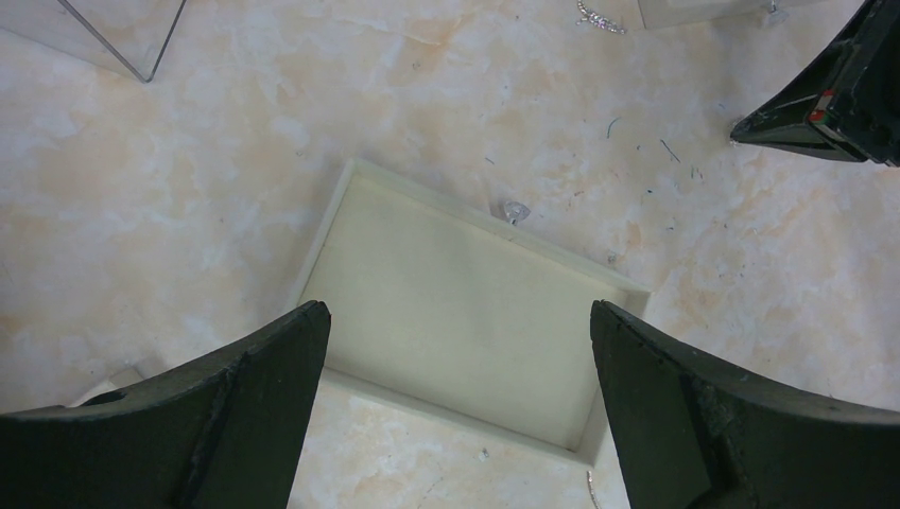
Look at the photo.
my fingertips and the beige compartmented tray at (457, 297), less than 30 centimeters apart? Yes
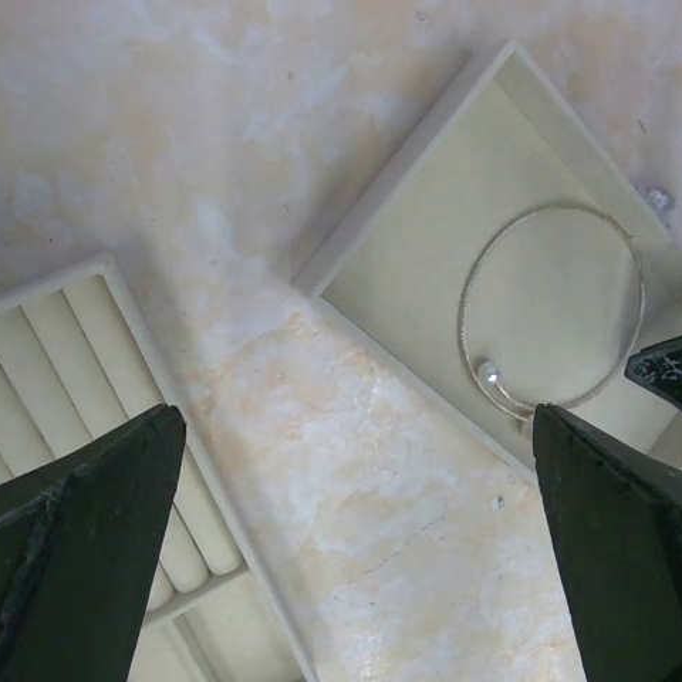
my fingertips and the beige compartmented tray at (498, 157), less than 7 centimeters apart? No
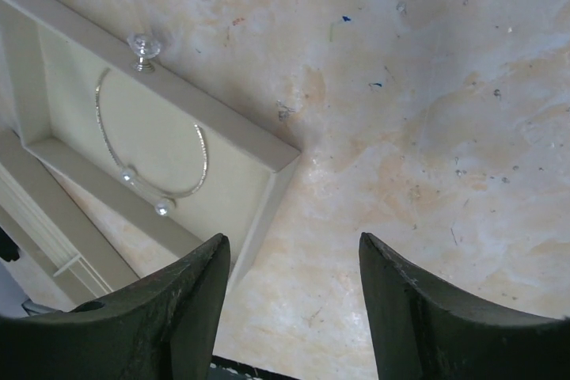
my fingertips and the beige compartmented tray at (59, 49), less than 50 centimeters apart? Yes
